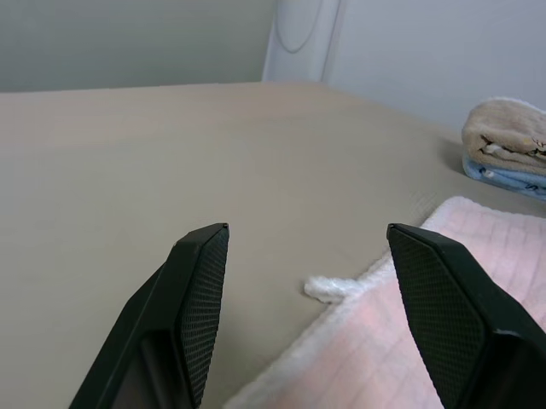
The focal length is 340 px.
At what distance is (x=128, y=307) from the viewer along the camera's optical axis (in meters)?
0.066

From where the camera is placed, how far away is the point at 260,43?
99.0 centimetres

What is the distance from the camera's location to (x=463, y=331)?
0.065m

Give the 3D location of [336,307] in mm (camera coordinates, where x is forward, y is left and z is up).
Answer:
(202, -38, -61)

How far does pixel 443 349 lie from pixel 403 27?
2.986 feet

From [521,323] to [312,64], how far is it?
3.250 feet

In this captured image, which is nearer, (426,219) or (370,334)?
(370,334)

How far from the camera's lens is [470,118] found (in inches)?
17.61

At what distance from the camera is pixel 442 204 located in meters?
0.351

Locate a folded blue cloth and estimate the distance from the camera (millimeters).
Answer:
[505,175], 440 millimeters

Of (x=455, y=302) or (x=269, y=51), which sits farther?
(x=269, y=51)

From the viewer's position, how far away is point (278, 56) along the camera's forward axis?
3.335 feet

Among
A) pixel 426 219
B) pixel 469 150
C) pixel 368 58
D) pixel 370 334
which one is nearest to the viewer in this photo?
pixel 370 334

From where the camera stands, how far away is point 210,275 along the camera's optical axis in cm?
8.2

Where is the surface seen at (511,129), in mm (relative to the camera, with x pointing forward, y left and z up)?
(413, -297, 97)

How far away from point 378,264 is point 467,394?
0.187 m

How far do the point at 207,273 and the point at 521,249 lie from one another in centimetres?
29.6

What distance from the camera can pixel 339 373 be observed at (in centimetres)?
16.1
